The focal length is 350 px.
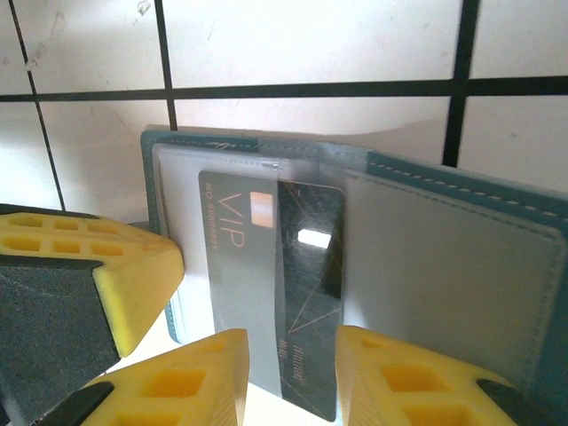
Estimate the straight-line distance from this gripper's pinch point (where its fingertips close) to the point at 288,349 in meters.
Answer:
0.031

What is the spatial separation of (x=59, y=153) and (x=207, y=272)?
4.65 inches

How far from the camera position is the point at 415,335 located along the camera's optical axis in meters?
0.090

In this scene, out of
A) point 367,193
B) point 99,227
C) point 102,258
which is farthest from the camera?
point 99,227

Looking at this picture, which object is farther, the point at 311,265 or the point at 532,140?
the point at 311,265

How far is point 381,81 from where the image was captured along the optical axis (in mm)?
92

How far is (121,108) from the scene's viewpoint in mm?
149

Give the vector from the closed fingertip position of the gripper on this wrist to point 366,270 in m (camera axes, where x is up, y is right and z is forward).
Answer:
(0.020, 0.021, 0.002)

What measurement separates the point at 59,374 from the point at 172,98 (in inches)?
3.95

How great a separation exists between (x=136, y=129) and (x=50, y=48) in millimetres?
63

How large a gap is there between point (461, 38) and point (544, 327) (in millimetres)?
65

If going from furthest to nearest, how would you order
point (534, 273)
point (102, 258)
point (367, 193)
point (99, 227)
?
point (99, 227)
point (102, 258)
point (367, 193)
point (534, 273)

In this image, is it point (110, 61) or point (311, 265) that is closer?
point (311, 265)

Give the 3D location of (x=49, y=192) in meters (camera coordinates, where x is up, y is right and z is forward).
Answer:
(0.014, -0.138, 0.204)

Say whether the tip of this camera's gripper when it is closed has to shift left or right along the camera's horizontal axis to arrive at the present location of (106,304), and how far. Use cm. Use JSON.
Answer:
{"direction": "left", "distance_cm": 5.7}

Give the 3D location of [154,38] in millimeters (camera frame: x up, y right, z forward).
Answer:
(65, -47, 127)

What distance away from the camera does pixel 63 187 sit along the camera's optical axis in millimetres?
194

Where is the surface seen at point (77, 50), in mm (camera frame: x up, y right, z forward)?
(73, -90, 152)

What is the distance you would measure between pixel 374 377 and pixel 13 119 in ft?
0.770

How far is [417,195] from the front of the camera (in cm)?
8.2

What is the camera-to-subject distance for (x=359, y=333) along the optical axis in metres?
0.083

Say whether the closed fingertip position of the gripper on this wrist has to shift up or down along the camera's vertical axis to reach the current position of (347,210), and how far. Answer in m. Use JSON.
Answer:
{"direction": "up", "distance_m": 0.036}

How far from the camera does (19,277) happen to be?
0.093 meters

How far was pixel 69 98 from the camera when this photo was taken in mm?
165

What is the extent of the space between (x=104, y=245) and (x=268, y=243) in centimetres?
5.8

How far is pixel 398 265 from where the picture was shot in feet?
0.292

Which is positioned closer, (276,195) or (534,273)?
(534,273)
